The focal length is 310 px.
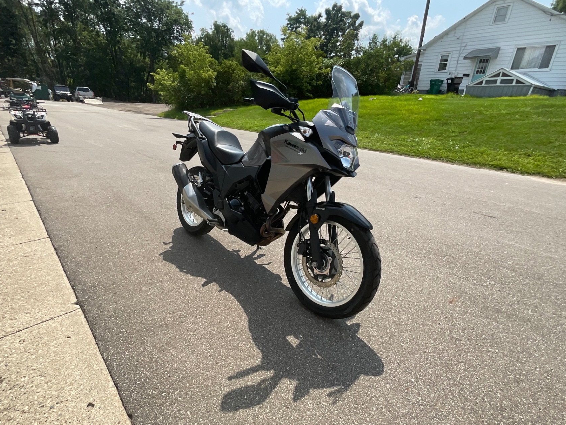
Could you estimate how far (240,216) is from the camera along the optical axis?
2872 millimetres

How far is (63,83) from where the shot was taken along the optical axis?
5325 centimetres

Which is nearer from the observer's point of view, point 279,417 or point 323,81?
point 279,417

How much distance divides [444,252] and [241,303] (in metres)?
2.36

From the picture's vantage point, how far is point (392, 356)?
6.81 ft

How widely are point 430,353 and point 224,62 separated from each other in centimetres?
2726

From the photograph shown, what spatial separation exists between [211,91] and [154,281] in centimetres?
2458

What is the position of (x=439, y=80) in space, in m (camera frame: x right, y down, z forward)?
(12.09, -10.18, 24.74)

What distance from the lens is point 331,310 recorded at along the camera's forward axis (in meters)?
2.33

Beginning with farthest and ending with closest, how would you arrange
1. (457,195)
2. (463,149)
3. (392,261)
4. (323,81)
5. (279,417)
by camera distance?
(323,81) → (463,149) → (457,195) → (392,261) → (279,417)

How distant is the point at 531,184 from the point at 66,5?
63.7 m

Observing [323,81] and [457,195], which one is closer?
[457,195]

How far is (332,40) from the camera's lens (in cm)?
4921

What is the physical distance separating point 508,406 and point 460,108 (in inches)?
588

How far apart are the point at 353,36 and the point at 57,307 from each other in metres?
47.5

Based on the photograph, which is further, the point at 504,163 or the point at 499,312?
the point at 504,163

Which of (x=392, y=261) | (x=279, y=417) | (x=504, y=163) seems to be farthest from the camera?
(x=504, y=163)

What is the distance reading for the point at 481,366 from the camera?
201 centimetres

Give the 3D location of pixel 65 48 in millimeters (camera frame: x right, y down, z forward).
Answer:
(-34740, -26048, 49663)

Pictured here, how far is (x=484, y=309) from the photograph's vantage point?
257cm

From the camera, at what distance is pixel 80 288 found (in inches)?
103

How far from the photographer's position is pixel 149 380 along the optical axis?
71.1 inches

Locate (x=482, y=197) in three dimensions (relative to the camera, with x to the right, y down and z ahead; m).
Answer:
(3.45, -0.25, 5.48)
